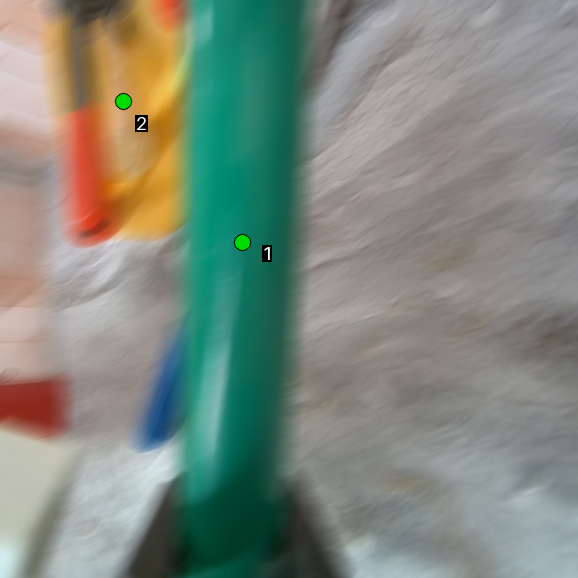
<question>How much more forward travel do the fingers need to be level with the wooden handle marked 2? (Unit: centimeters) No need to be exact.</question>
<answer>18</answer>
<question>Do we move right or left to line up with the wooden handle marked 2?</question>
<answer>left</answer>
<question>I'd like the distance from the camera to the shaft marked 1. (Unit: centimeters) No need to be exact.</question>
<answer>6</answer>
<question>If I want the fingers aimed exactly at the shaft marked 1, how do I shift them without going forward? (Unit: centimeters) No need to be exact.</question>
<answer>right: 0 / up: 7</answer>
